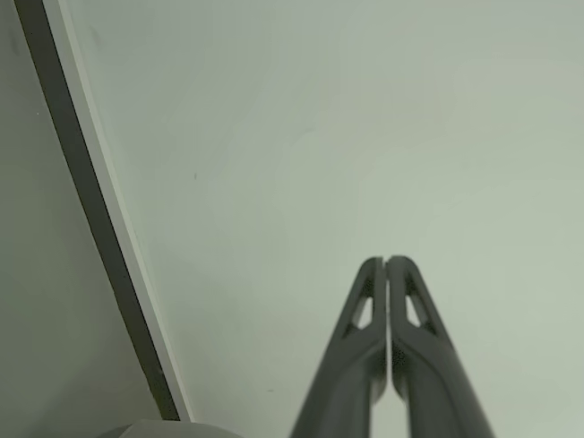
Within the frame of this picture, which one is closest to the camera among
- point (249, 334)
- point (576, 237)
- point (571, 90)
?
point (571, 90)

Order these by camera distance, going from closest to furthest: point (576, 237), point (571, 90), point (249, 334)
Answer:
point (571, 90)
point (576, 237)
point (249, 334)

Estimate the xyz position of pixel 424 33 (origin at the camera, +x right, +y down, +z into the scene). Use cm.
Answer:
(15.7, -22.3, 50.1)

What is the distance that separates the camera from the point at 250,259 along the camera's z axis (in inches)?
29.82

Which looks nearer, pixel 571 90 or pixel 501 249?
pixel 571 90

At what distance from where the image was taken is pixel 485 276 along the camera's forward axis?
0.659 meters

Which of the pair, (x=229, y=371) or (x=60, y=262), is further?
(x=229, y=371)

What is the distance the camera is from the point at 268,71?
22.72 inches

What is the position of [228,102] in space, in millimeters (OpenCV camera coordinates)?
(-84, -158, 616)

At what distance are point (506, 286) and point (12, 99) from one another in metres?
0.726

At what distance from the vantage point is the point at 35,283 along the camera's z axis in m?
0.644

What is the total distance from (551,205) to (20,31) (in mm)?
725

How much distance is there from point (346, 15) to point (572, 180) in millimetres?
372

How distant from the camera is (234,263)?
77.1cm

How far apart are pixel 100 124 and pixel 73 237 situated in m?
0.170

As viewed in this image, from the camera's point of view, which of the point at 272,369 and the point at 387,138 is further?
the point at 272,369

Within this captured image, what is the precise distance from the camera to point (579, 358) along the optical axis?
69.7cm

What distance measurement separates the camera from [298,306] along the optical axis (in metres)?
0.790

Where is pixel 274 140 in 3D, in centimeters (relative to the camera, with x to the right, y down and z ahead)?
(-2.4, -11.1, 62.8)

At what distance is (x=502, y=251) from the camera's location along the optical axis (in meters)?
0.628

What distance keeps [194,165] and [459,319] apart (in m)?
0.494

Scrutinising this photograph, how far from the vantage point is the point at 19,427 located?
2.064 ft

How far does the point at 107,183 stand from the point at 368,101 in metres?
0.426
